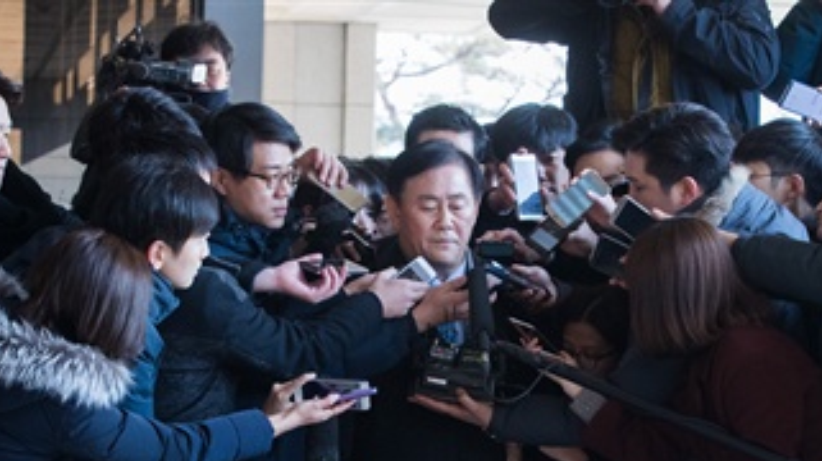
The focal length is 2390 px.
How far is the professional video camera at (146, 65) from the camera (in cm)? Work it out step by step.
Edges: (97, 74), (207, 73)
Actual span ≈ 26.2 cm
Span in pixels = sqrt((207 - 97)^2 + (74 - 73)^2) = 110 px
Depth = focal length * actual span / span in pixels = 2390 * 26.2 / 110 = 569.3 cm
